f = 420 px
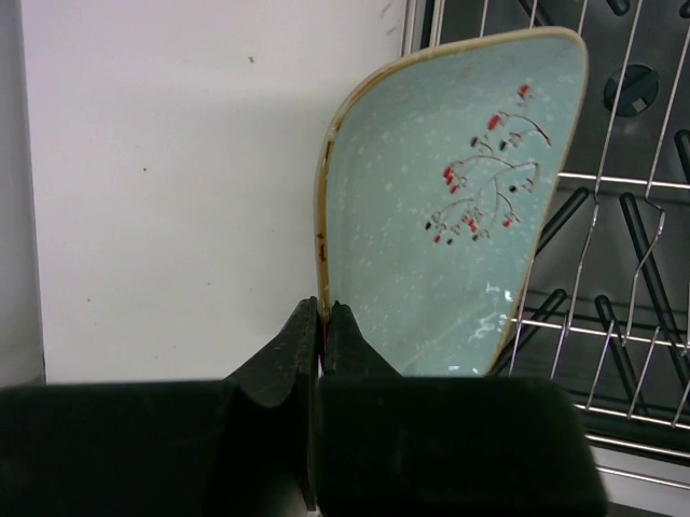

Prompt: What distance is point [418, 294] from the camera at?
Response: around 195 mm

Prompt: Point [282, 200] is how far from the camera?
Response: around 388 mm

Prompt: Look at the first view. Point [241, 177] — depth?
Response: around 392 mm

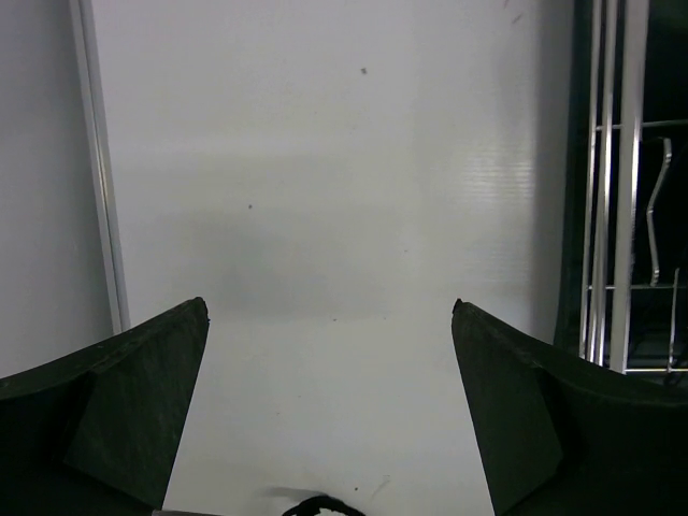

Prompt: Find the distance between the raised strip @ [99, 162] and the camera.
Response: around 400 mm

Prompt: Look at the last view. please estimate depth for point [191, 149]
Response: around 377 mm

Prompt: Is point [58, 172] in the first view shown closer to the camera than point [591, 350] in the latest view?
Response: no

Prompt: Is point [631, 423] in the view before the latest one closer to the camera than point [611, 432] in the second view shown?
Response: no

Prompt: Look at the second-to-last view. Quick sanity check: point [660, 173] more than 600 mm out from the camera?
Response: no

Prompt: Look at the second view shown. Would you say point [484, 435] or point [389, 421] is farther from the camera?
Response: point [389, 421]

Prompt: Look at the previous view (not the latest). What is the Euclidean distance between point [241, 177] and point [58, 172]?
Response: around 205 mm

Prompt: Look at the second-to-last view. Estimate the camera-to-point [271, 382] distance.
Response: around 78 mm

